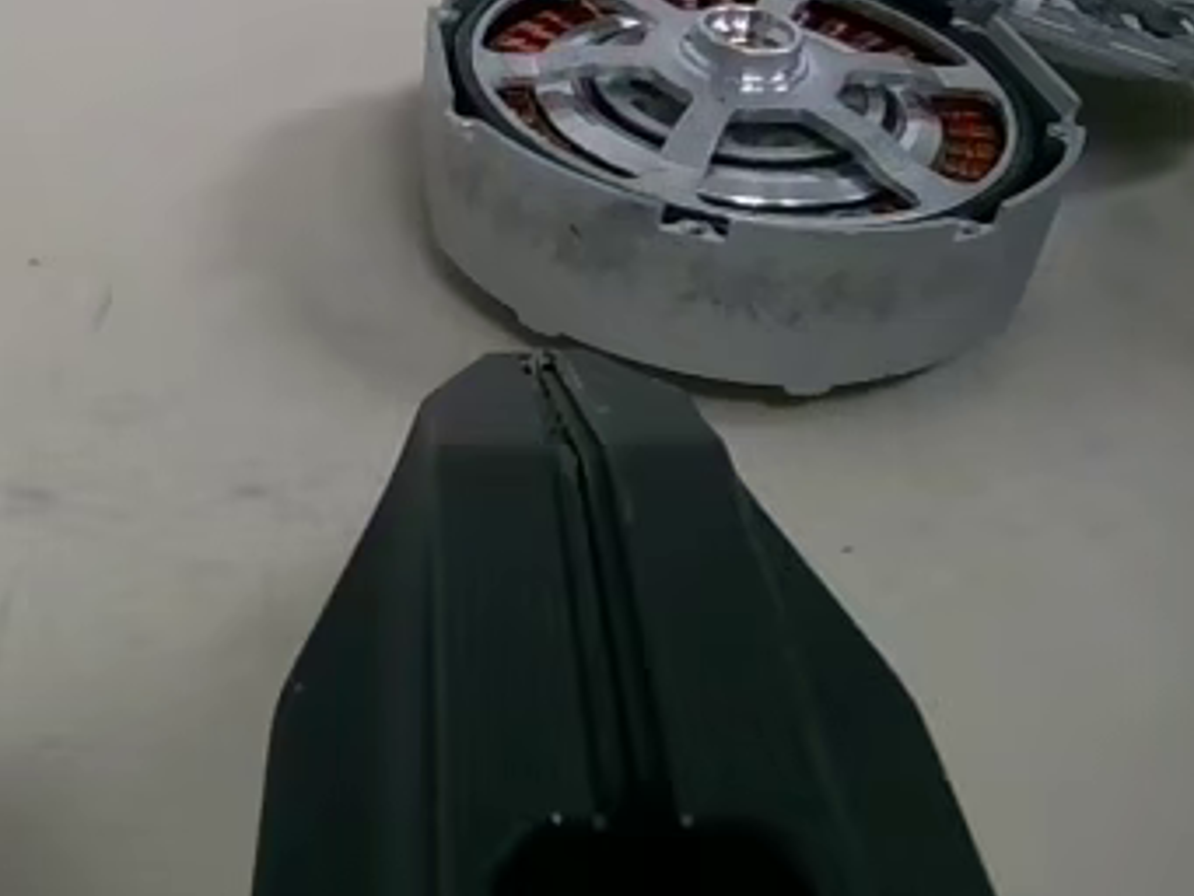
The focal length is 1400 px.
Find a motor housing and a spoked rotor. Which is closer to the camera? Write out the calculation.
Motor housing: at (702, 260), depth ≈ 16.4 cm
Spoked rotor: at (744, 96), depth ≈ 18.8 cm
Depths: 16.4 < 18.8
Answer: motor housing
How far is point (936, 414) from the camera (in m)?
0.175
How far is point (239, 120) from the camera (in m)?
0.227
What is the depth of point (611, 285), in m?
0.170
